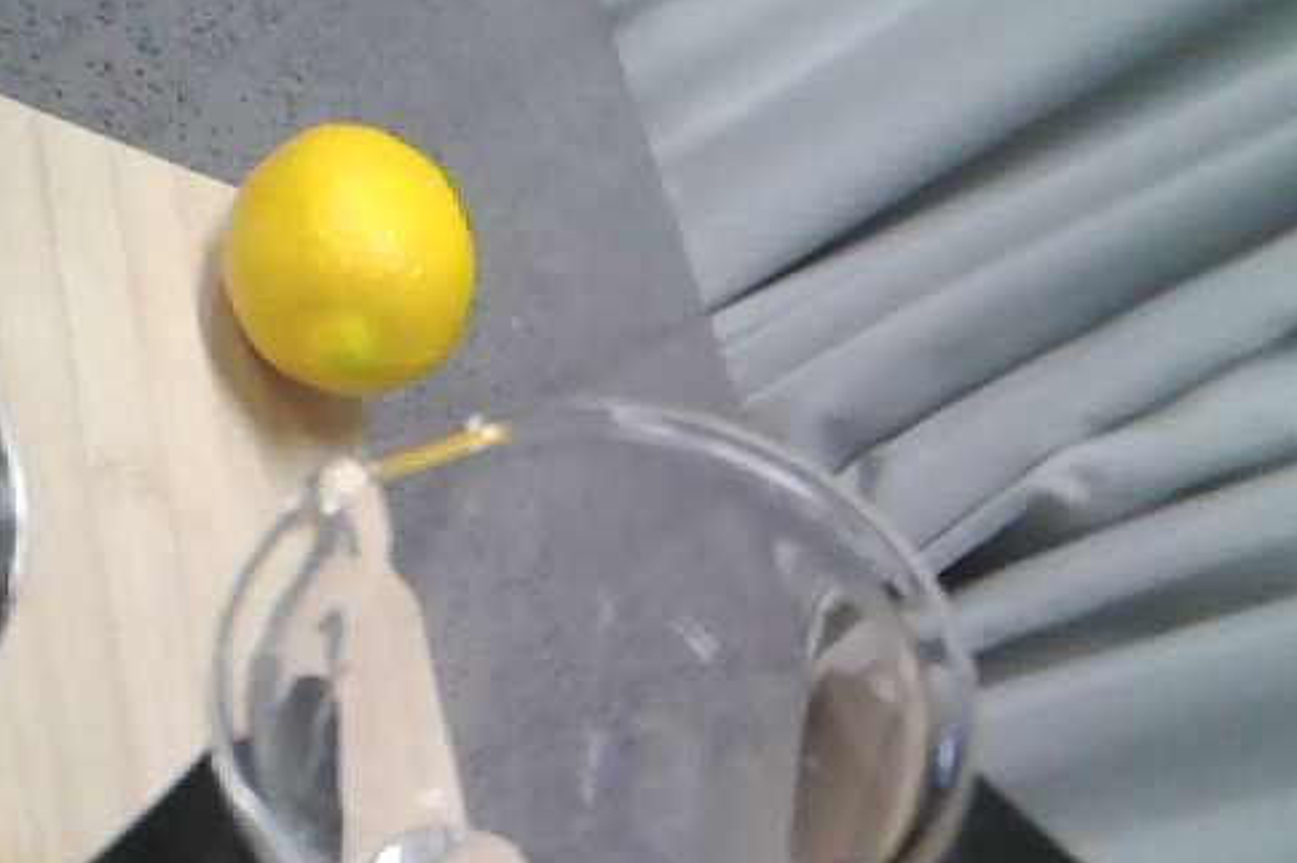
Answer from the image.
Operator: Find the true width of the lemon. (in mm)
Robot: The real width of the lemon is roughly 63 millimeters.
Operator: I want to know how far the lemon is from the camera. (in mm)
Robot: The lemon is at a depth of 322 millimeters.
